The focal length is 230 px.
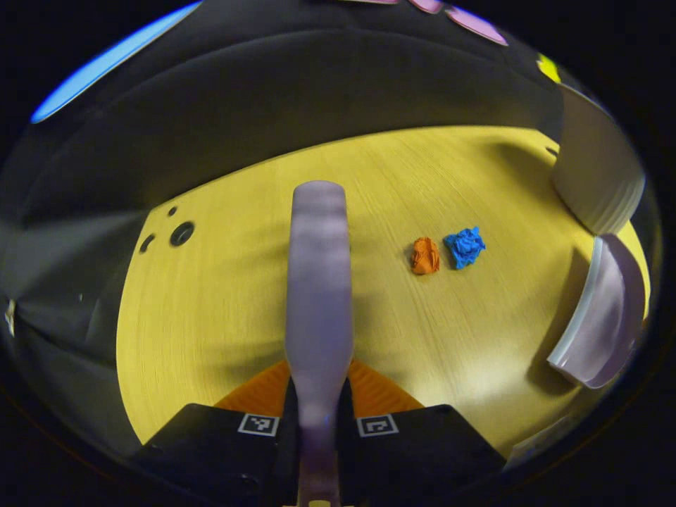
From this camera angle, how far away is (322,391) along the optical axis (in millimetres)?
88

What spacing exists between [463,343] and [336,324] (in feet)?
0.451

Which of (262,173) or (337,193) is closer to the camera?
(337,193)

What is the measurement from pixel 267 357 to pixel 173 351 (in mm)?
128

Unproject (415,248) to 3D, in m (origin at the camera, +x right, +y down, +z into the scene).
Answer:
(0.075, -0.006, 0.211)

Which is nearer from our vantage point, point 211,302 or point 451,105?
point 211,302

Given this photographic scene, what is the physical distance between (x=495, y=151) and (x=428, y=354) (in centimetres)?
40.6

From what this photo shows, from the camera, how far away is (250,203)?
299mm

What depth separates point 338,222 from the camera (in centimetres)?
13.1

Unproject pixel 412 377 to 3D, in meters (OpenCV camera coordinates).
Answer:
(0.065, 0.117, 0.155)

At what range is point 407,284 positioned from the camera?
0.203 metres

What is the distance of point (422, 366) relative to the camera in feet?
0.522

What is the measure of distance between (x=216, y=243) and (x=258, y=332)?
0.492ft

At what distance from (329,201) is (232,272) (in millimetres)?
165

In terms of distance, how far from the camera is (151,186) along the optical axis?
287 mm

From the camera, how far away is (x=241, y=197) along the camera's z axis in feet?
1.018

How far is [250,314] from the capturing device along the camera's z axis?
20.5cm

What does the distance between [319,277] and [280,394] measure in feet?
0.235

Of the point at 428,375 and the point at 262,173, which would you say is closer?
the point at 428,375

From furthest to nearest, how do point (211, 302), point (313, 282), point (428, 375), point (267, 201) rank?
point (267, 201) > point (211, 302) > point (428, 375) > point (313, 282)

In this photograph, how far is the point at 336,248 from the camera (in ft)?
0.401

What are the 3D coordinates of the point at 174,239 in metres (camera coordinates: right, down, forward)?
(-0.257, -0.028, 0.288)

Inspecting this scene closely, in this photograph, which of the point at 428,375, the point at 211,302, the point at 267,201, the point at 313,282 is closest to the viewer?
the point at 313,282
